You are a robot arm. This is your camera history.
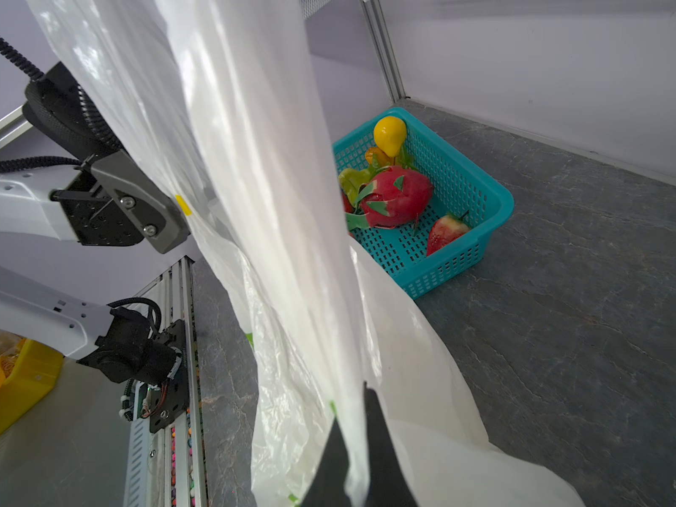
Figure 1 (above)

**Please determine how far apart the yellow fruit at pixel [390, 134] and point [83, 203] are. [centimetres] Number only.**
42.0

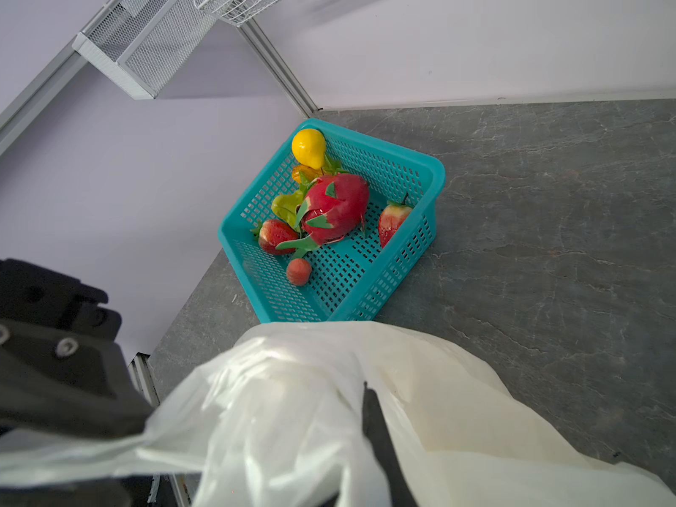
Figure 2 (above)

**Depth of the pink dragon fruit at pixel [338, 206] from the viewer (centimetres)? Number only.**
41.5

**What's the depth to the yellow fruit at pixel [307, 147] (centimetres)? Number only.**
48.1

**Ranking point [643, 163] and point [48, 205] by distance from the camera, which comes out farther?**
point [48, 205]

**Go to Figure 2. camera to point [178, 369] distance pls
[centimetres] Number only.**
60.2

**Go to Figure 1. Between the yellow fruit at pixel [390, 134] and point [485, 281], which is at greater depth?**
yellow fruit at pixel [390, 134]

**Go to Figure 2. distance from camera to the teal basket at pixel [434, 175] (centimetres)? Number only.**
29.7

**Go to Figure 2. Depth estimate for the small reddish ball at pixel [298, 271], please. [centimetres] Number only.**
46.9

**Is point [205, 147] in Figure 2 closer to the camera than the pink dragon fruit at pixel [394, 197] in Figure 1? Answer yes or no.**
No

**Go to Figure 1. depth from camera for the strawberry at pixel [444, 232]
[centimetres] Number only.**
38.9

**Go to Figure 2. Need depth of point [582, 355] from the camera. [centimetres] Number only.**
24.5

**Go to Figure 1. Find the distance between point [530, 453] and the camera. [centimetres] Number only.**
26.7

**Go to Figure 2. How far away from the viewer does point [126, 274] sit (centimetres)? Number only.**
64.8

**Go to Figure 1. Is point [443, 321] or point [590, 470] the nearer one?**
point [590, 470]

